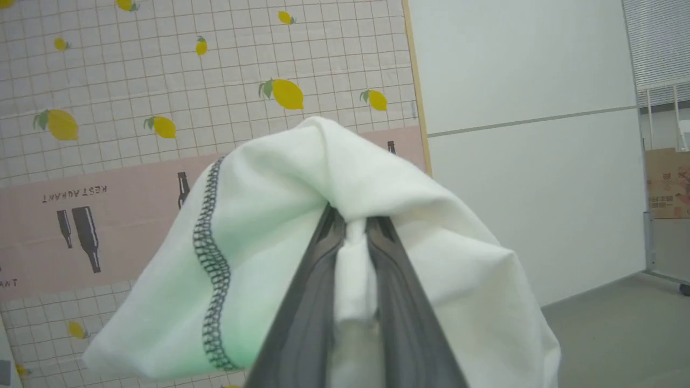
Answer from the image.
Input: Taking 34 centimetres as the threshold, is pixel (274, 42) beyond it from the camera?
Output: Yes
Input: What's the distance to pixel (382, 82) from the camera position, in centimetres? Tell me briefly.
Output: Pixel (382, 82) lies at roughly 79.5 centimetres from the camera.
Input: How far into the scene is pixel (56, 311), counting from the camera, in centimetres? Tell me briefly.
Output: Judging by eye, pixel (56, 311) is 68.2 centimetres from the camera.
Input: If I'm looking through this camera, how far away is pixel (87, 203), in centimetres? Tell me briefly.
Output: The range from the camera to pixel (87, 203) is 67.8 centimetres.
